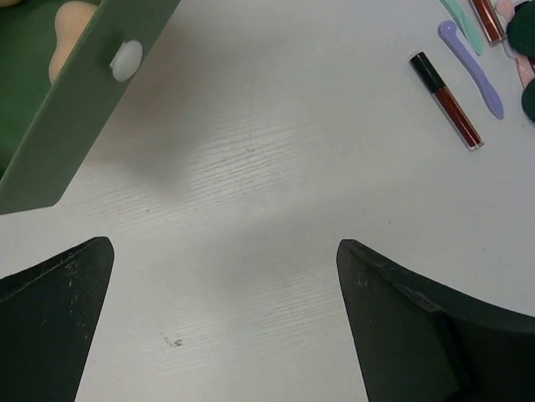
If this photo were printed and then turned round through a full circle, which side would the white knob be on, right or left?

left

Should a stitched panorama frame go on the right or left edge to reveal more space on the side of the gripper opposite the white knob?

right

